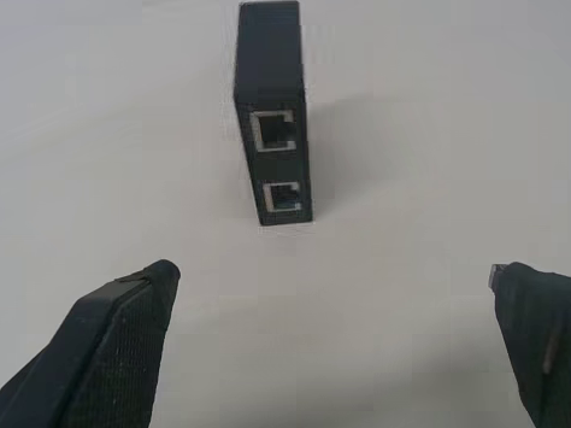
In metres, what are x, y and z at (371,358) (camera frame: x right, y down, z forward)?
(0.021, 0.035, 0.114)

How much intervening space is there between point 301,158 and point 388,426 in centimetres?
7.2

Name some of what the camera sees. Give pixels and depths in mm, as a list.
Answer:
- small black box (271, 111): 124 mm

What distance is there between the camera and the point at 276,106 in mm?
123

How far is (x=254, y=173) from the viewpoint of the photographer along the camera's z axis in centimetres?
13.6

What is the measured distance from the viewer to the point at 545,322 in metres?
0.08

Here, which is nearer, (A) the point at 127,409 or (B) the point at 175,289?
(A) the point at 127,409

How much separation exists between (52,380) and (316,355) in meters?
0.07

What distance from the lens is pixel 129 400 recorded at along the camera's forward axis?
0.239ft

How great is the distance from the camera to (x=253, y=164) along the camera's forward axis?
0.13 m

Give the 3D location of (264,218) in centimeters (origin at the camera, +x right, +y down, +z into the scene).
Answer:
(-0.7, 0.2, 15.0)

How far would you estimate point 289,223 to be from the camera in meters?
0.15

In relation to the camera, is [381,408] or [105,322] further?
[381,408]

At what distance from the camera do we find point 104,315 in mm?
71

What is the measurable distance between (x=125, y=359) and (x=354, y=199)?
10.0 cm

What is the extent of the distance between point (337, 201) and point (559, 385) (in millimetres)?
94

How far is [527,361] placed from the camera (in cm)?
8.2
